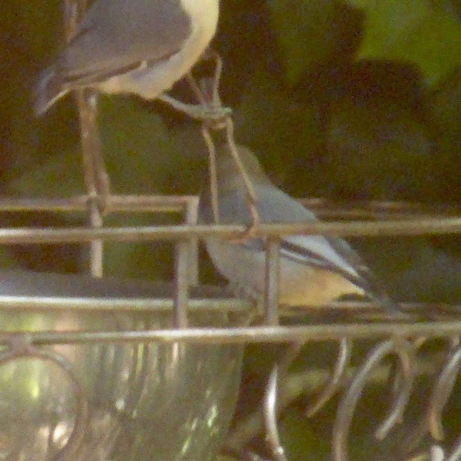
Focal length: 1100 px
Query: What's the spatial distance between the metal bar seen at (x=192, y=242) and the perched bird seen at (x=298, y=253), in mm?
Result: 49
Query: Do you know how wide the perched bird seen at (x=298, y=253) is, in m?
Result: 0.049
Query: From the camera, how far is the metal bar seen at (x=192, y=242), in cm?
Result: 49.1
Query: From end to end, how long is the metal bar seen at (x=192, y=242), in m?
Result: 0.040
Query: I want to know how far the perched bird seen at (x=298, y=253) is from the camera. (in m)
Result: 0.501
